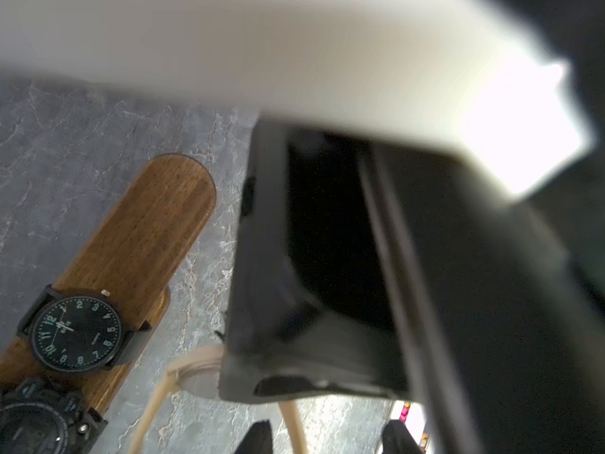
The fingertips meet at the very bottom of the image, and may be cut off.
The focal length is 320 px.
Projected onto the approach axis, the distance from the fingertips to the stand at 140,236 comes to 0.118 m.
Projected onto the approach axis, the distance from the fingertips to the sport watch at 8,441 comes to 0.033 m.
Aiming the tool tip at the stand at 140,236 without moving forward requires 0.111 m left and 0.012 m up.
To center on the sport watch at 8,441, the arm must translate left.
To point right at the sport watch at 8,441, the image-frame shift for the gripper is down.
